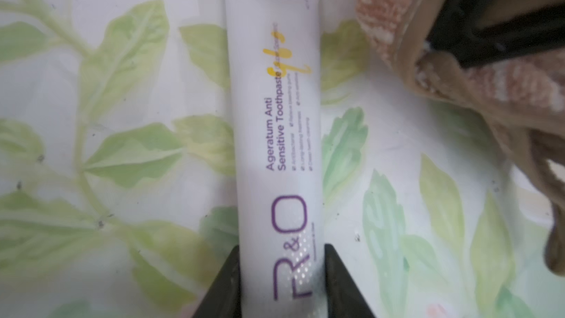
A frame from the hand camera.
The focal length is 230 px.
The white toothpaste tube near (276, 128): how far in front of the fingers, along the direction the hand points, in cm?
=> 2.0
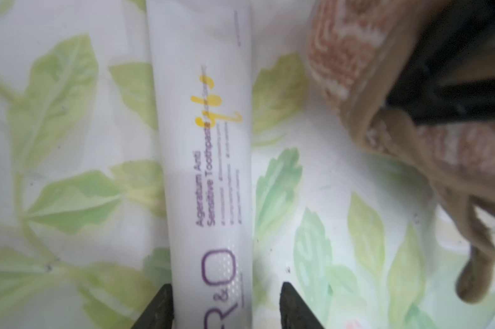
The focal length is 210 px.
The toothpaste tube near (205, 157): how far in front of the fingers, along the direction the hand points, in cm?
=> 1.1
